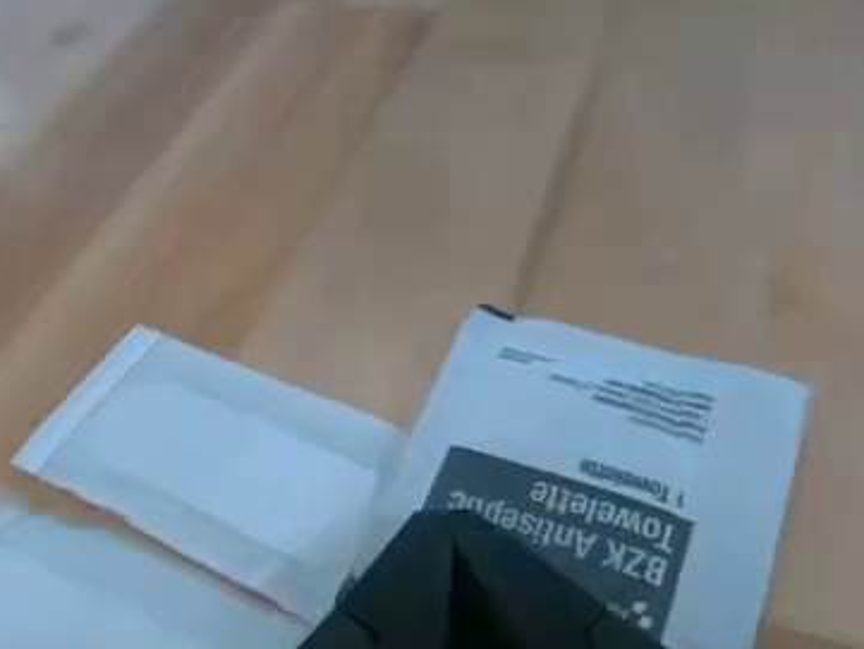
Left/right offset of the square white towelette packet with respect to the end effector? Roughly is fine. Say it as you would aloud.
right two centimetres

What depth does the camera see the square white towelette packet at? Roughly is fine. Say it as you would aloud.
eleven centimetres

